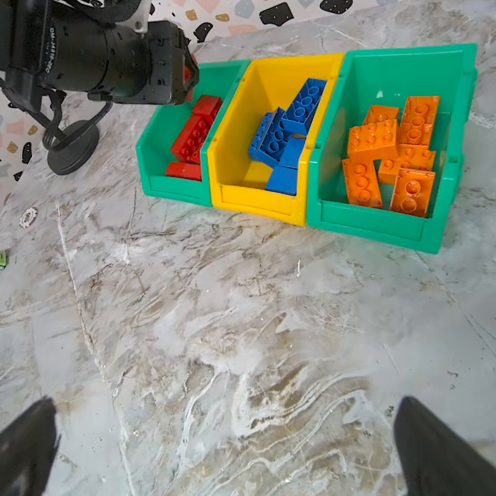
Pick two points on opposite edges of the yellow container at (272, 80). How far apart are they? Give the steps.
Actual size ~ 18.3 cm
Edges: (250, 213), (286, 58)
Size in the image = sqrt((286 - 250)**2 + (213 - 58)**2) = 159 px
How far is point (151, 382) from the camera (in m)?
0.385
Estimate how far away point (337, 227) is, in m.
0.340
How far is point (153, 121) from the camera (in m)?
0.472
